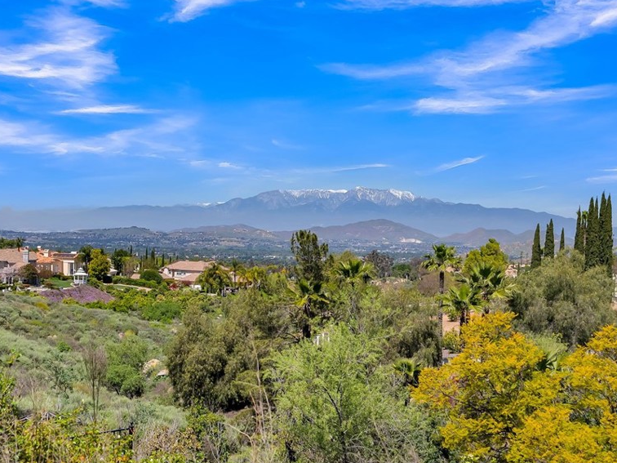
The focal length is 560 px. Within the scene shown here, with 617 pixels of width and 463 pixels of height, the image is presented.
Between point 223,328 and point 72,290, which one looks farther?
point 72,290

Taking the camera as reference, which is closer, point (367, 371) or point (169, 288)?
point (367, 371)

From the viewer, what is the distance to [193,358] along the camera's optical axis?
2011 cm

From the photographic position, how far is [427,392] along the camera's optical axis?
12.9 metres

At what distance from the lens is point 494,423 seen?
11.8m

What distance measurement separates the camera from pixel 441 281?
2842 cm

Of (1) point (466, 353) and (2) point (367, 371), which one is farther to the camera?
(2) point (367, 371)

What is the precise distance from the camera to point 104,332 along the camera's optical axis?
2941 cm

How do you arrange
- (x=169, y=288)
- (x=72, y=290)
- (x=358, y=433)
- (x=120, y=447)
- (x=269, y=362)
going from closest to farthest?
(x=120, y=447) → (x=358, y=433) → (x=269, y=362) → (x=72, y=290) → (x=169, y=288)

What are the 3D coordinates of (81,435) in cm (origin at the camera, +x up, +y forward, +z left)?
(-212, 581, 235)

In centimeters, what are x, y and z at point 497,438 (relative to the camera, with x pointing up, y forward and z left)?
(-447, 1196, -407)

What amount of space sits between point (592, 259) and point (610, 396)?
30967 mm

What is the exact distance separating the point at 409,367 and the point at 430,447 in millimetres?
5214

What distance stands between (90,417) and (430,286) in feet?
147

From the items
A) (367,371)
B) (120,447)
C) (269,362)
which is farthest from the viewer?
(269,362)

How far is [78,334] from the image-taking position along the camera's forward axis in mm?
27704

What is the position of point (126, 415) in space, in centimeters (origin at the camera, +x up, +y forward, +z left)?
(-432, 1317, 426)

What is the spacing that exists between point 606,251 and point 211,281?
40354mm

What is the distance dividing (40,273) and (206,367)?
54518 mm

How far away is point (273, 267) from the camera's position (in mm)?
25780

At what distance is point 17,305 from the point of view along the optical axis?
3168cm

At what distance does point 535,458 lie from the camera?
10221mm

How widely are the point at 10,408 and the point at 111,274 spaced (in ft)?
251
